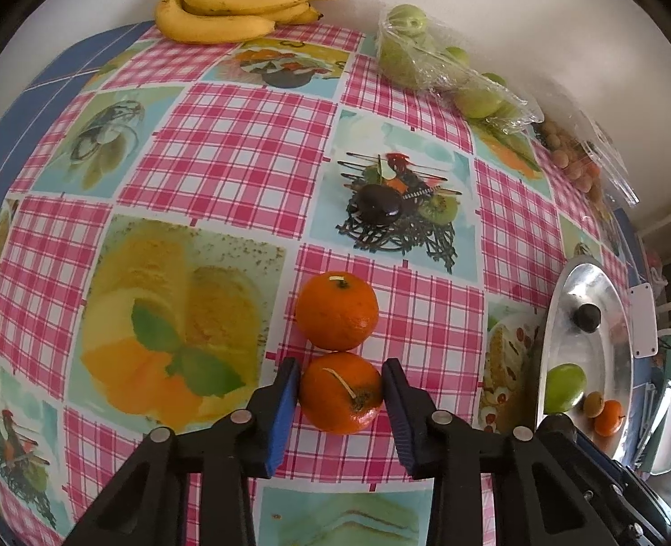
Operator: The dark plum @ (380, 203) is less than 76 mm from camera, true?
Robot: No
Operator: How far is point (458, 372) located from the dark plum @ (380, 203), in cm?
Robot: I get 10.7 cm.
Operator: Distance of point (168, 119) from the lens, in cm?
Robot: I'd estimate 15.2 cm.
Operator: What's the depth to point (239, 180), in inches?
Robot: Close to 5.9 in.
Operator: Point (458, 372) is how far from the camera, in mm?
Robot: Its depth is about 143 mm.
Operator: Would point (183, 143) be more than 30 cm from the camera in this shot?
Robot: No
